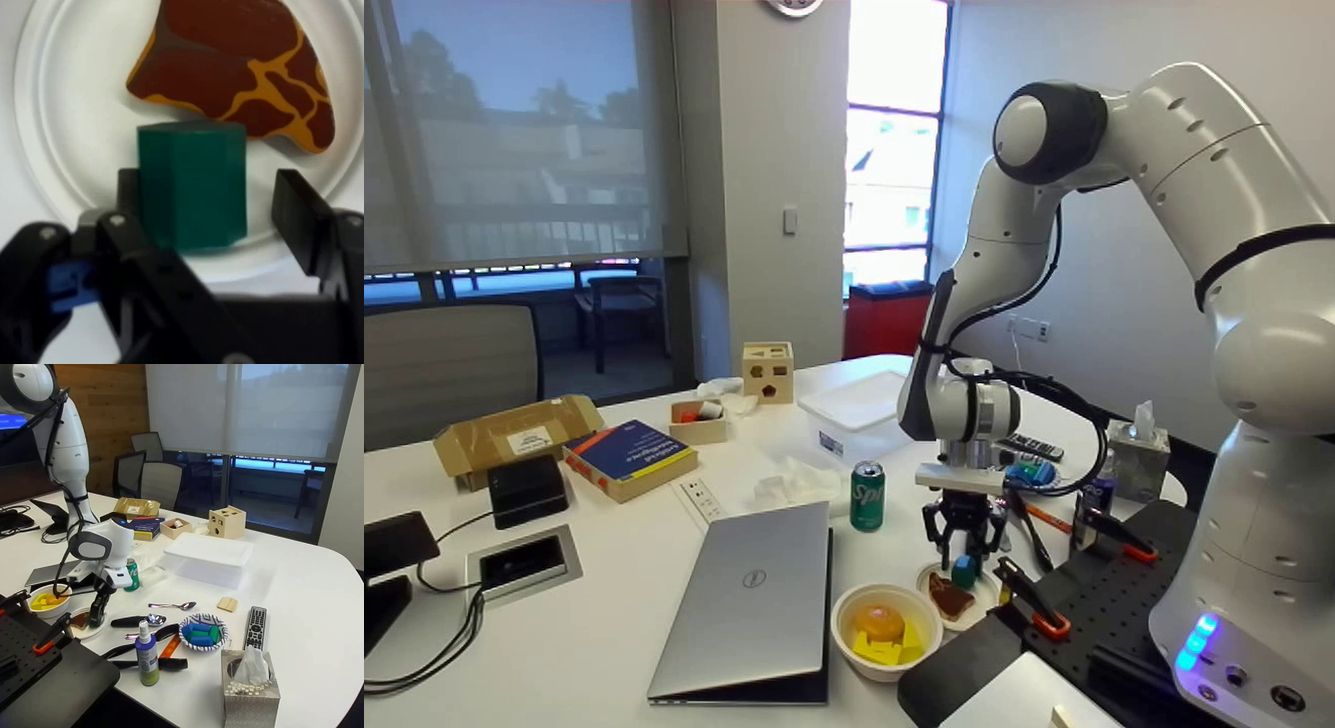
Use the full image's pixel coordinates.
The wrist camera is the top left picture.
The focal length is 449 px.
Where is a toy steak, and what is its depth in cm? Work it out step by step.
Location: (231, 46)
Edges: (156, 18), (323, 78)
Apparent span = √((323 - 156)² + (78 - 18)²) = 177 px
True span ≈ 6.9 cm
Depth = focal length × true span / apparent span = 449 × 6.9 / 177 = 17.5 cm
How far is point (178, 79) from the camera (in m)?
0.181
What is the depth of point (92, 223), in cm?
13.4
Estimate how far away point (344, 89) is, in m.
0.180
